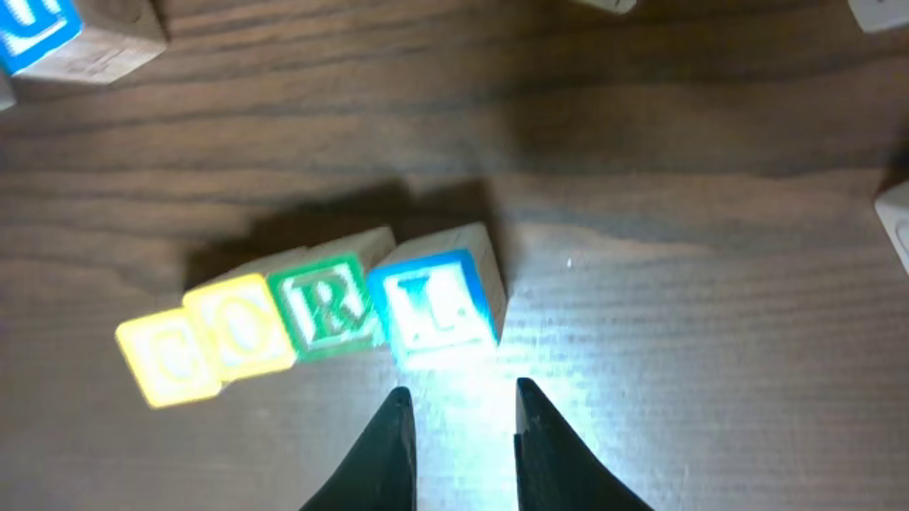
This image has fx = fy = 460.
In this image, is the cube at (436, 290) less than 2 cm from the tips of the fingers?
=> Nope.
The yellow block at (232, 305): how far in front of the fingers, along the direction the hand points (cm)? Digits only.
=> 4.5
The yellow block at (232, 305) sideways from the fingers: how far (cm)? Digits only. Count right as positive.
=> -6.5
